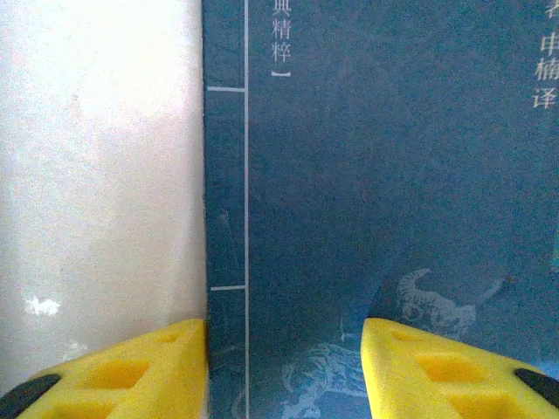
How much is the distance from point (465, 243) to point (161, 98)?
(1) 49 millimeters
(2) 87 millimeters
(3) 16 millimeters
(4) 28 millimeters
2
What's the distance to point (465, 243) from the camera position?
(1) 203 millimeters
(2) 91 millimeters
(3) 61 millimeters
(4) 136 millimeters
2
How far back from the lens is point (112, 118)?
(1) 116 millimeters
(2) 81 millimeters
(3) 39 millimeters
(4) 56 millimeters
2
